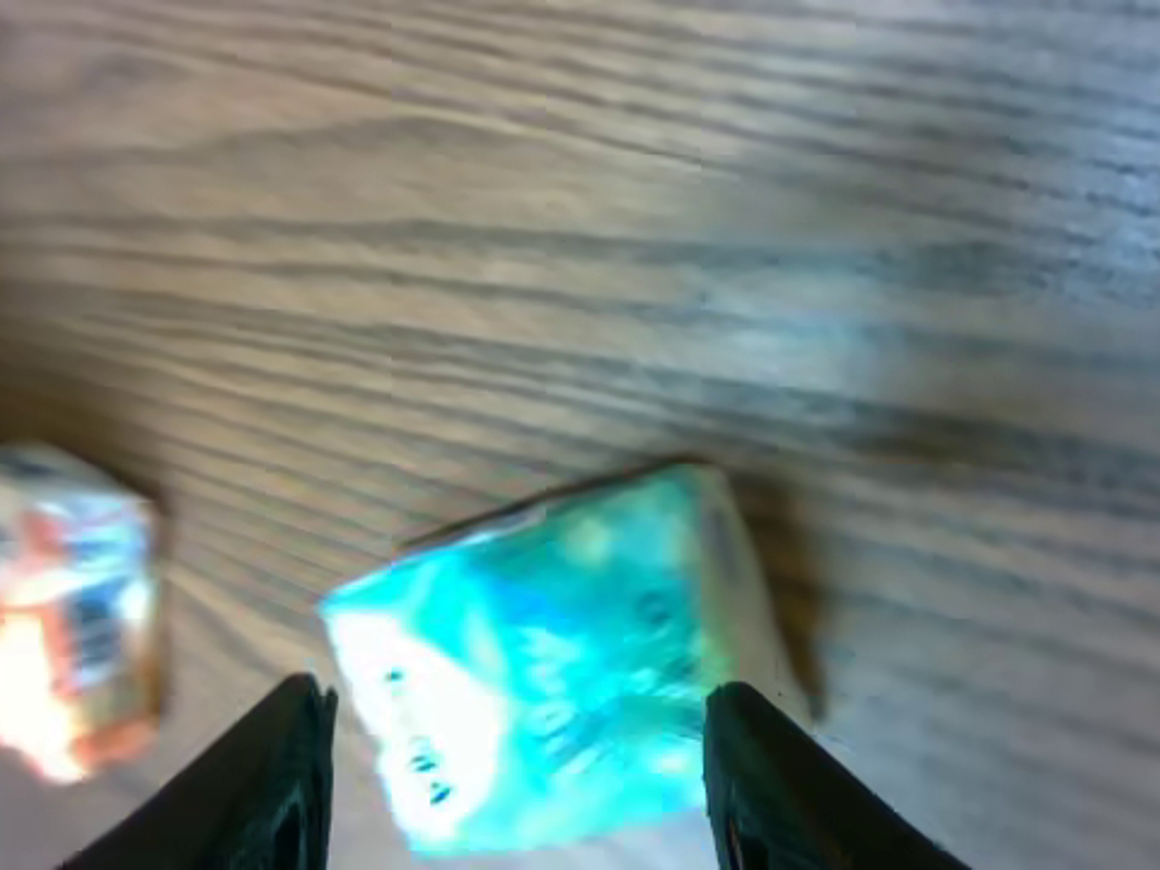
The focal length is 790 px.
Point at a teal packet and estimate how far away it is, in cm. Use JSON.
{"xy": [537, 644], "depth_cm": 12.0}
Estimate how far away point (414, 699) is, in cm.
12.9
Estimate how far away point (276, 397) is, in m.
0.176
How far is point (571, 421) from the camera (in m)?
0.146
